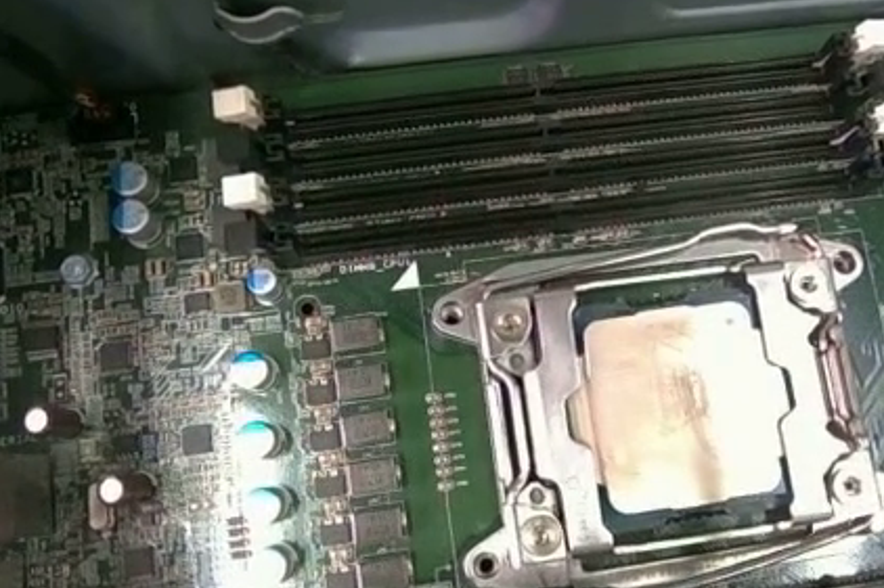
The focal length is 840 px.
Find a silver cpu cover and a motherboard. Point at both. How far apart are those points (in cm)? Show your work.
Silver cpu cover: pixel (669, 381), depth: about 18.2 cm
Motherboard: pixel (371, 356), depth: about 18.5 cm
Difference in the image plane: about 6.6 cm
Depth difference = 18.5 - 18.2 = 0.3 cm
Total distance = sqrt(difference in the image plane^2 + depth difference^2) = sqrt(6.6^2 + 0.3^2) = 6.6 cm
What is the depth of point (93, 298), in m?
0.185
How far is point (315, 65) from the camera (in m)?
0.196
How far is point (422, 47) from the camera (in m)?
0.199
